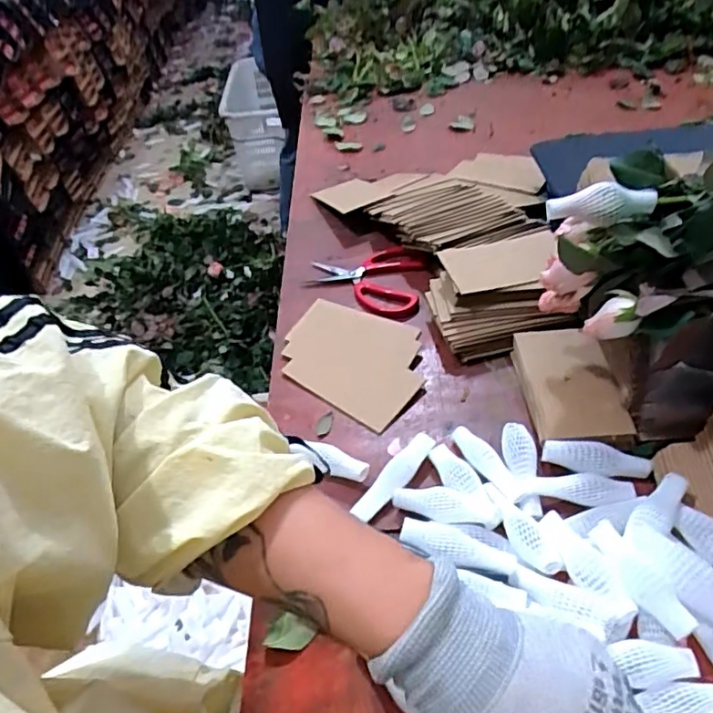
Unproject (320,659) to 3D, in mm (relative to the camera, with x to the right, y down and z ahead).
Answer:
(-27, 225, 429)

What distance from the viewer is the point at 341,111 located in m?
1.17

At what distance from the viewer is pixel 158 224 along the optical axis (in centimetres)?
265.5

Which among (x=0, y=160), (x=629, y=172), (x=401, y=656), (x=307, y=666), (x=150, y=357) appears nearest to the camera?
(x=401, y=656)

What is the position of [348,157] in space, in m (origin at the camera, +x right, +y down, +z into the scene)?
(-0.014, -0.358, 1.039)

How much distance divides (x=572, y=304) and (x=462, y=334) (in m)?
0.13

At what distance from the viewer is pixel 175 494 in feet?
0.87

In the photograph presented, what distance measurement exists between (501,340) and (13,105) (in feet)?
7.22

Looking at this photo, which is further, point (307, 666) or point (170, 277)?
point (170, 277)

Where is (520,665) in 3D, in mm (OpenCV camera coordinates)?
(67, 126, 236)

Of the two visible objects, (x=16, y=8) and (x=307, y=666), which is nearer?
(x=307, y=666)

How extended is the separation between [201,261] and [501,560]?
200.8cm

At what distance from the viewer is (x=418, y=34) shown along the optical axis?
1.54 meters

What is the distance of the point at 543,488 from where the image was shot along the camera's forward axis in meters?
0.49

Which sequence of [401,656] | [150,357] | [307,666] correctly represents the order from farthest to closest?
1. [307,666]
2. [150,357]
3. [401,656]

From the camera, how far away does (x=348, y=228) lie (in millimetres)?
840

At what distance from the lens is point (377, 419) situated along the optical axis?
58.5 cm

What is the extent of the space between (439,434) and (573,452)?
125 mm

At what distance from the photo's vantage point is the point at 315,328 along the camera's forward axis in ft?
2.28

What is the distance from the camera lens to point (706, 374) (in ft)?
1.55

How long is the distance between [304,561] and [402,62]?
1.44 m

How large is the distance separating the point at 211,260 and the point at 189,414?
79.41 inches

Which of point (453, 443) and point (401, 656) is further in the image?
point (453, 443)
